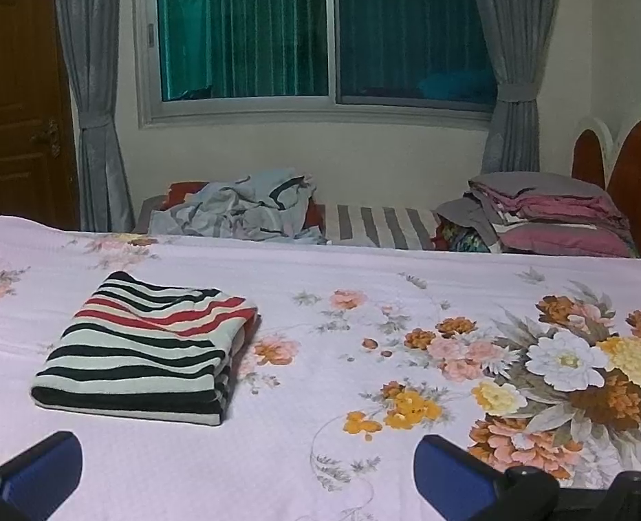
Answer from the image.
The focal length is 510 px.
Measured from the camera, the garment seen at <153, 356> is fifty-five centimetres away.
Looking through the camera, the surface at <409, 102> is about two hundred twenty-seven centimetres away.
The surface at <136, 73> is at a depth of two hundred nineteen centimetres.
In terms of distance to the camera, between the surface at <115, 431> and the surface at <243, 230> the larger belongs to the surface at <243, 230>.
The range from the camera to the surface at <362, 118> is two hundred twenty-five centimetres.
